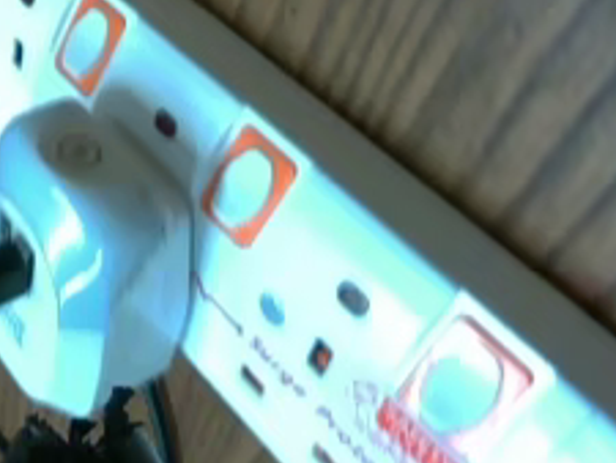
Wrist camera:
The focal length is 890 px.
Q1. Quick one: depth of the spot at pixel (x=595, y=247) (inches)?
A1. 6.6 inches.

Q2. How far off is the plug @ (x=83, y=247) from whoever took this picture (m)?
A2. 0.172 meters.

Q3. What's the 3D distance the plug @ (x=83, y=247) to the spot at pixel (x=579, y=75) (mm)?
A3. 93 millimeters.

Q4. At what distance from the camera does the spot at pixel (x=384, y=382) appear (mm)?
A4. 176 millimeters.

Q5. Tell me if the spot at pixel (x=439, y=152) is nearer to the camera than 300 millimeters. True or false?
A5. True.

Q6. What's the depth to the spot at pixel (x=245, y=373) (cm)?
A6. 20.5 centimeters.

